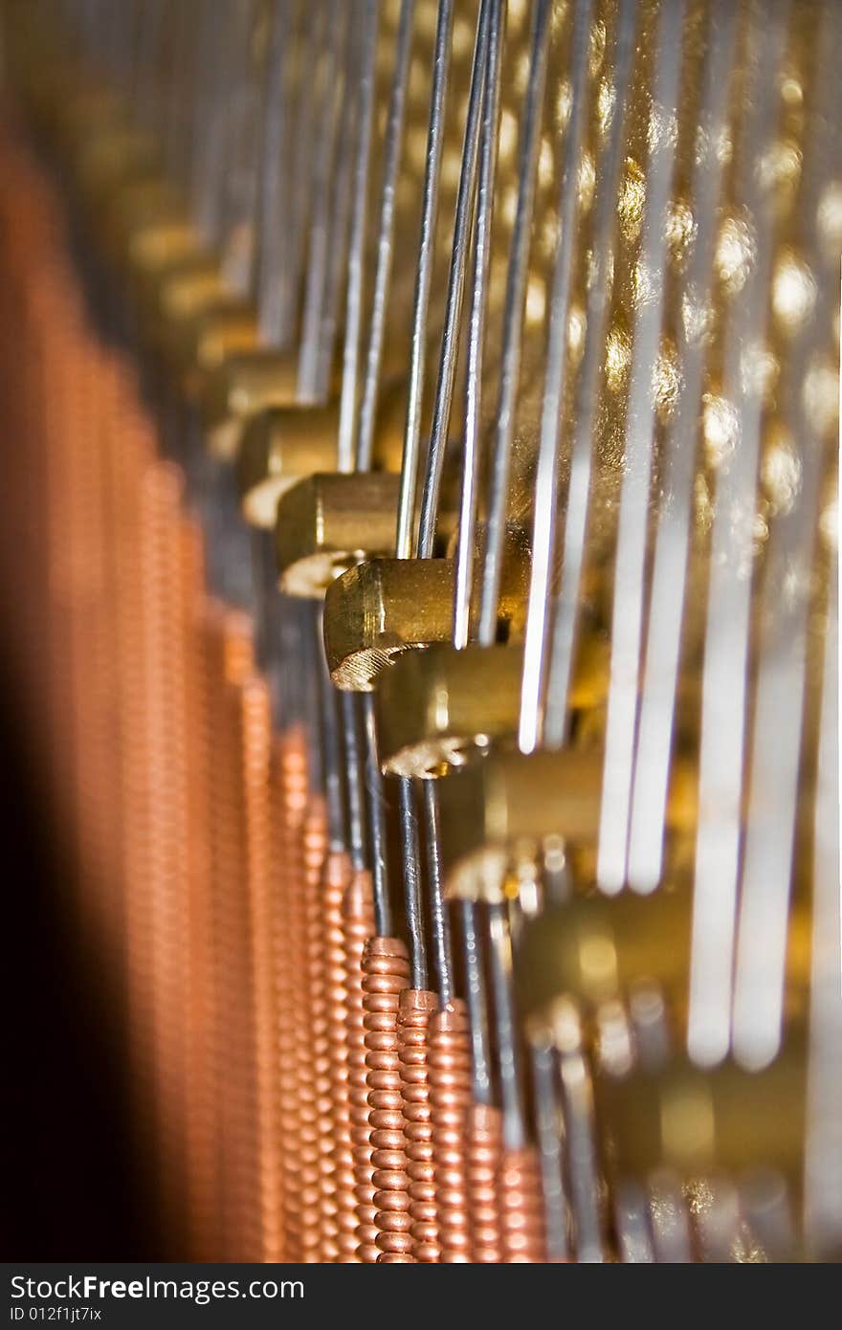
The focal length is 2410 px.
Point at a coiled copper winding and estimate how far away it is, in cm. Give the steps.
Position in the image: (286, 967)
Endpoints: (286, 732), (290, 1258)
Apparent size = sqrt((290 - 286)^2 + (1258 - 732)^2) = 526 px
Physical size: about 4.0 cm
Depth = focal length * physical size / apparent size = 2410 * 4.0 / 526 = 18.3 cm
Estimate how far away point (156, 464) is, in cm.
23.4
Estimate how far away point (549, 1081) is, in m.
0.149
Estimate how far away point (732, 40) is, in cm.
13.7
